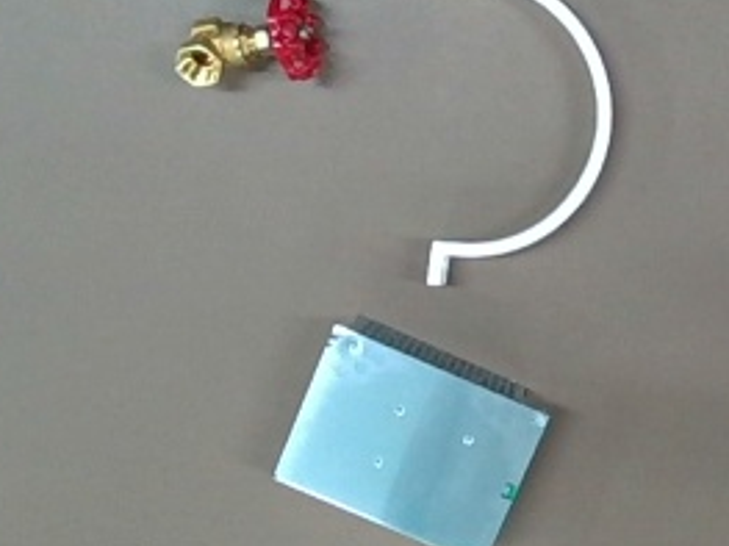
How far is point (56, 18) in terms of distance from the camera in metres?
0.645

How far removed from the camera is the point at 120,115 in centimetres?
64.8

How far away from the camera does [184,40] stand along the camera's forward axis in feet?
2.078

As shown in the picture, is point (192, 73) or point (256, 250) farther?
point (256, 250)

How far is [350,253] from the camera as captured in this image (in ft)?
2.087

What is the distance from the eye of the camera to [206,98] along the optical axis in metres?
0.637

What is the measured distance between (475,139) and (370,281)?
0.103 meters

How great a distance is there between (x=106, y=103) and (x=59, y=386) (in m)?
0.172

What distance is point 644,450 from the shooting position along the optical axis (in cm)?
62.2

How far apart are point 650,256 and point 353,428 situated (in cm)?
19.4

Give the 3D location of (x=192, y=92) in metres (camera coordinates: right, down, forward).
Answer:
(-0.097, -0.104, 0.638)

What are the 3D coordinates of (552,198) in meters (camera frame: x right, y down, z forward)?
(0.108, -0.043, 0.608)

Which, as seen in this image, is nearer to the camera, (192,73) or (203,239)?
(192,73)

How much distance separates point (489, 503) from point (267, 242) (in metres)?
0.197

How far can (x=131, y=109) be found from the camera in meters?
0.646

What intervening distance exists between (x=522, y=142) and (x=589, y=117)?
0.133 feet

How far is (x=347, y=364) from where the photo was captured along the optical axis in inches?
23.99

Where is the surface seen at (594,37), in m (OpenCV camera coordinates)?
(0.129, -0.133, 0.587)

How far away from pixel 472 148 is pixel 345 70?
85 mm

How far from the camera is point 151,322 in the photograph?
0.666m
